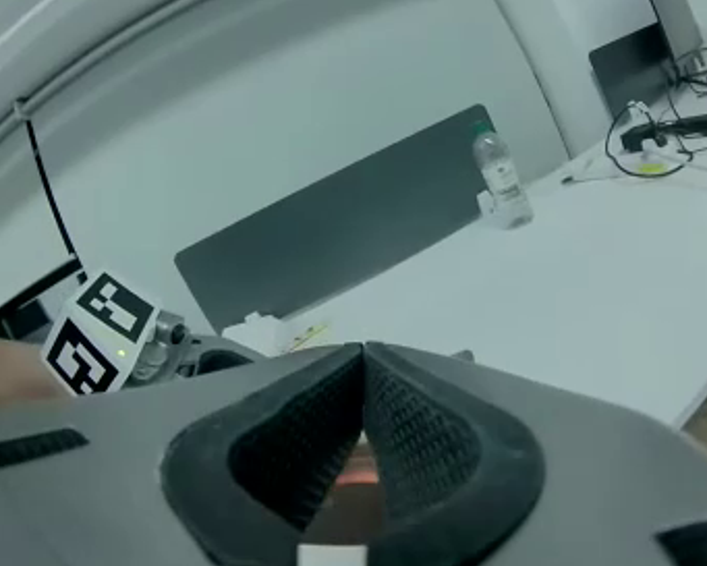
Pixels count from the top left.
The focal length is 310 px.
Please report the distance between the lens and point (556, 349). 11.7 in
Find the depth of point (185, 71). 29.9 in
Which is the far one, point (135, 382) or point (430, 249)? Point (430, 249)
